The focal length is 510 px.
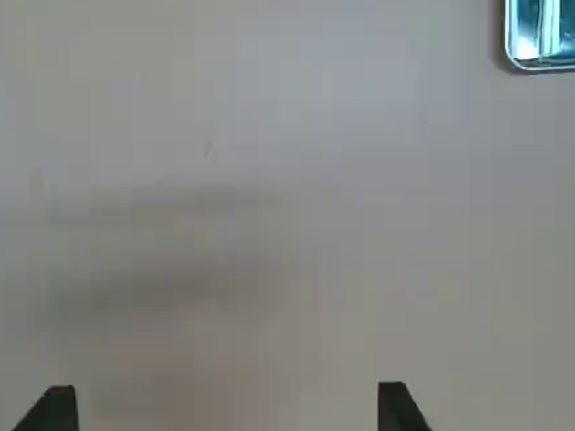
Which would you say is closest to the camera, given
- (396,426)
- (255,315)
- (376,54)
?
(396,426)

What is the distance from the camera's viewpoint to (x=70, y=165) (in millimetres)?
536

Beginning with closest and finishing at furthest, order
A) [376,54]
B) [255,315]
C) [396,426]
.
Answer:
1. [396,426]
2. [376,54]
3. [255,315]

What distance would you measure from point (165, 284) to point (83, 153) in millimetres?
167

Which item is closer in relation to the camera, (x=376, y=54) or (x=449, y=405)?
(x=376, y=54)

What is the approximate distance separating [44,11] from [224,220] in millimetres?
287

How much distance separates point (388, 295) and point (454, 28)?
29.1cm

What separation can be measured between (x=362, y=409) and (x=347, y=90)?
1.183 feet

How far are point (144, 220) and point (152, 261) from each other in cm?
4.6

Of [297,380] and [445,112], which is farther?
[297,380]

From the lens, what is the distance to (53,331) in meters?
0.567

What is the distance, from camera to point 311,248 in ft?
1.842

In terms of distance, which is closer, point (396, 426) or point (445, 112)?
point (396, 426)

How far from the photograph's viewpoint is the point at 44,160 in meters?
0.534

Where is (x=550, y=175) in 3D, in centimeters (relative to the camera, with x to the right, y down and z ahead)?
(28.0, -4.2, 55.7)

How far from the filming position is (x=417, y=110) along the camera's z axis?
54.0 centimetres

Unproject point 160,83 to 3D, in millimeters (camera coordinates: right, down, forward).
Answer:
(-133, -138, 525)

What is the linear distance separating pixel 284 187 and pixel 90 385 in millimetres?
320

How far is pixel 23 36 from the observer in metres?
0.511

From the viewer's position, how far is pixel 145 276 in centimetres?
56.0

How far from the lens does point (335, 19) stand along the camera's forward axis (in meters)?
0.521

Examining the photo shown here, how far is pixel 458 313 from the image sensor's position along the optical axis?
58.0cm

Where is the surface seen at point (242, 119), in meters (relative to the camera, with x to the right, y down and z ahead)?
(-0.048, -0.101, 0.535)
